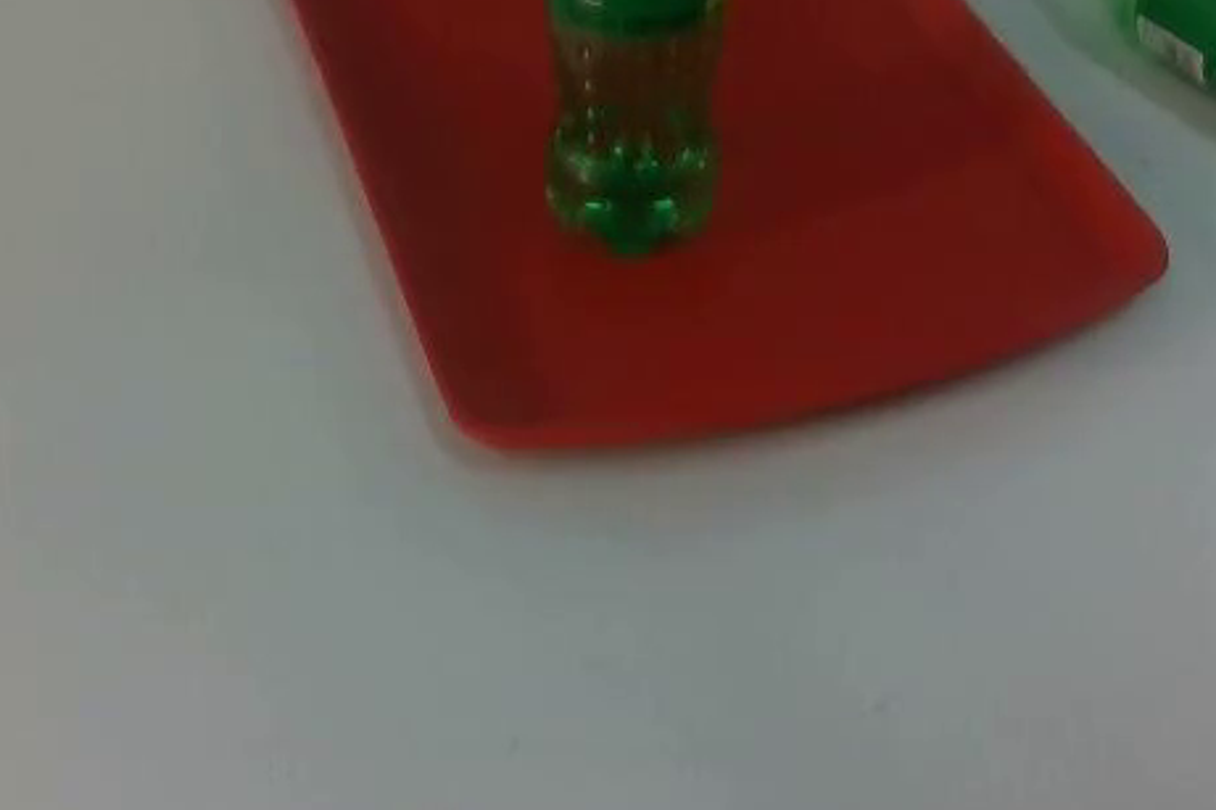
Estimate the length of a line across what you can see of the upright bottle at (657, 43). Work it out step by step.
Physical size ≈ 5.5 cm
Edge pixels: (552, 43), (721, 43)
Size in pixels = 721 - 552 = 169 px
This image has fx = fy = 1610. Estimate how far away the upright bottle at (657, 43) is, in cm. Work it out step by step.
Depth = focal length * physical size / size in pixels = 1610 * 5.5 / 169 = 52.4 cm
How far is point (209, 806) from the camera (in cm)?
45.4
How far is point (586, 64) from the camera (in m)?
0.534
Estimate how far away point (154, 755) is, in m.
0.465
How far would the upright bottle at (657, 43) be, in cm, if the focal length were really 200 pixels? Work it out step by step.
Depth = focal length * physical size / size in pixels = 200 * 5.5 / 169 = 6.5 cm
